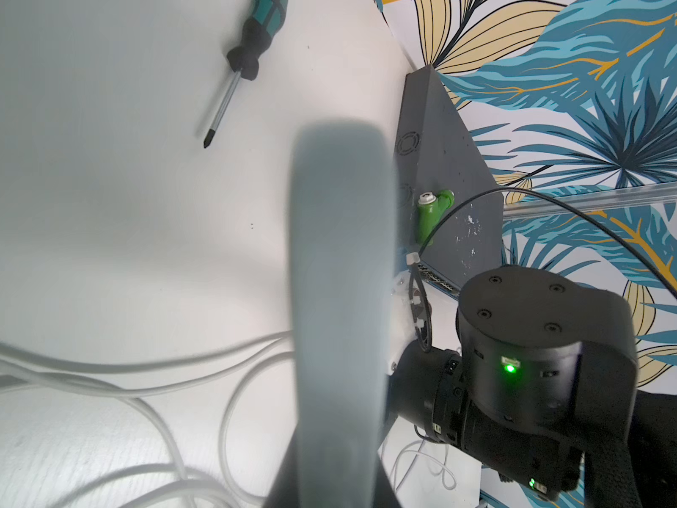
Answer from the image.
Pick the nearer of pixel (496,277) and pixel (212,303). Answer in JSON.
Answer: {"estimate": "pixel (496,277)"}
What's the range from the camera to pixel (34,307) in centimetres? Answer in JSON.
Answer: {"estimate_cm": 14.8}
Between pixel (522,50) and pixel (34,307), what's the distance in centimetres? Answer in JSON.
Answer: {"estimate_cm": 64.5}
